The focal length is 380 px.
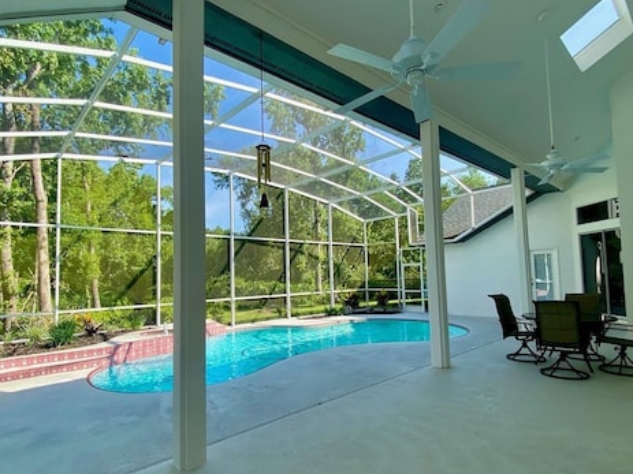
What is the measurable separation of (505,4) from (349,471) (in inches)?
192

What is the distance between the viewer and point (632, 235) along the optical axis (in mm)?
6801

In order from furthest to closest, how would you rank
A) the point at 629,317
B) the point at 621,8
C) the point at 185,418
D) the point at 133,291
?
the point at 133,291, the point at 629,317, the point at 621,8, the point at 185,418

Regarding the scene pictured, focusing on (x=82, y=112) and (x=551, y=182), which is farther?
(x=551, y=182)

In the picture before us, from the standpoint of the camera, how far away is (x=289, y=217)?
11851 mm

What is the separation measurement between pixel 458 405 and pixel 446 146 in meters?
4.63

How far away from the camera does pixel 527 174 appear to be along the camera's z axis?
356 inches

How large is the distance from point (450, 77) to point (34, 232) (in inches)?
320

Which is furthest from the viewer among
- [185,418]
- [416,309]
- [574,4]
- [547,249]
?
[416,309]

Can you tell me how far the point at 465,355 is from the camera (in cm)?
611

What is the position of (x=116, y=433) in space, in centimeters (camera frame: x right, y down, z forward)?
(-183, 181, 334)

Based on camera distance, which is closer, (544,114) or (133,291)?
(544,114)

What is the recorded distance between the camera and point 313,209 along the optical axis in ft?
41.4

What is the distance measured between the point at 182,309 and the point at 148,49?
3.29m

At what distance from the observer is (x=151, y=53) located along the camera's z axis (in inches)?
176

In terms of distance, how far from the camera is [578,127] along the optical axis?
27.1 ft

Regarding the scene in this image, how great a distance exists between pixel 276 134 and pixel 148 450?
5576 mm

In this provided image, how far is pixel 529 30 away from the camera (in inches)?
191

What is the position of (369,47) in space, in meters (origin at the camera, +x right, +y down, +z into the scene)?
(0.60, -2.16, 4.44)

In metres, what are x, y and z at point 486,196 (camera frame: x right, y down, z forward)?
(5.44, -1.29, 12.38)

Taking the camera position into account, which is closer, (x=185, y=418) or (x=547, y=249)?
(x=185, y=418)

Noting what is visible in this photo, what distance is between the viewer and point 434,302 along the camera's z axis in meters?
5.37

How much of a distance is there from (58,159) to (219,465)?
7.68 meters
